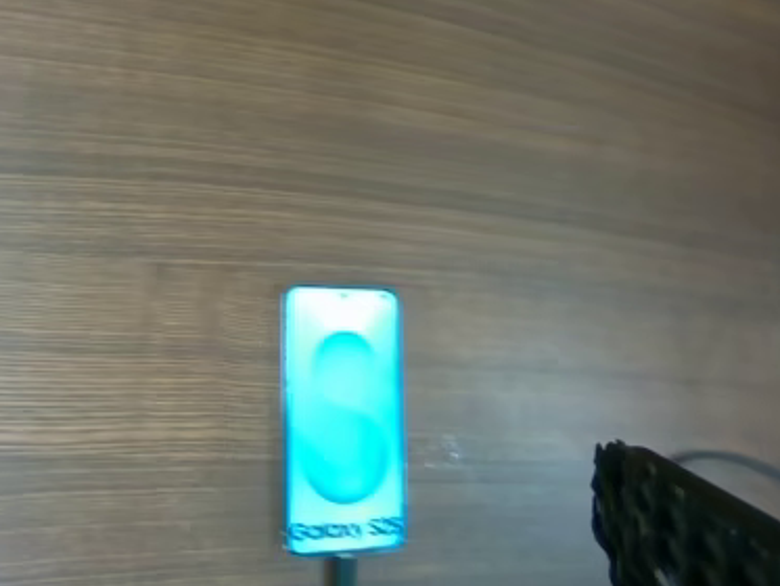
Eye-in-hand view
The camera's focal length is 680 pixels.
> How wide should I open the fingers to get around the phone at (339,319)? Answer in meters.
Looks like 0.069 meters.
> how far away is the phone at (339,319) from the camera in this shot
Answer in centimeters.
It's 39.3 centimeters away.
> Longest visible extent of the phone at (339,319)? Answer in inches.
5.7 inches or so.
